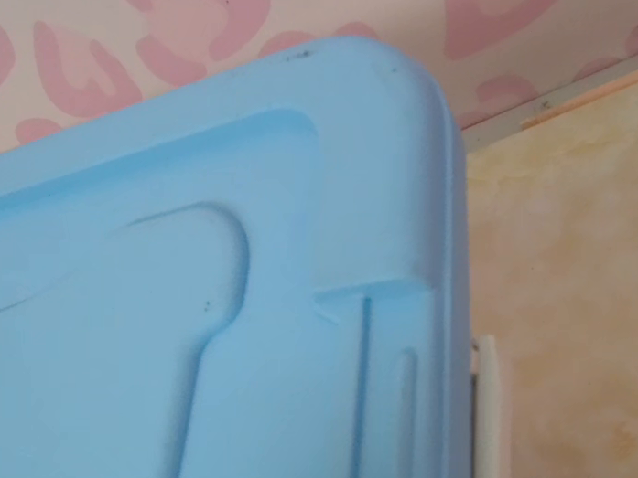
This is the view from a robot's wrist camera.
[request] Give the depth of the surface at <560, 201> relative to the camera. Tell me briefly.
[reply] The surface at <560, 201> has a depth from the camera of 12.5 in.
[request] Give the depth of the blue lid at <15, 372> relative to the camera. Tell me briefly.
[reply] The blue lid at <15, 372> has a depth from the camera of 6.6 in.
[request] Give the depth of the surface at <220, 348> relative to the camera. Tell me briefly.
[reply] The surface at <220, 348> has a depth from the camera of 5.4 in.
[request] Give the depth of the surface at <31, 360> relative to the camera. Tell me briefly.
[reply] The surface at <31, 360> has a depth from the camera of 6.6 in.
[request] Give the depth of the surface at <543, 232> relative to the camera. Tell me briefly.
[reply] The surface at <543, 232> has a depth from the camera of 12.3 in.
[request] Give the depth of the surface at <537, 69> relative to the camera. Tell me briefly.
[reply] The surface at <537, 69> has a depth from the camera of 14.5 in.
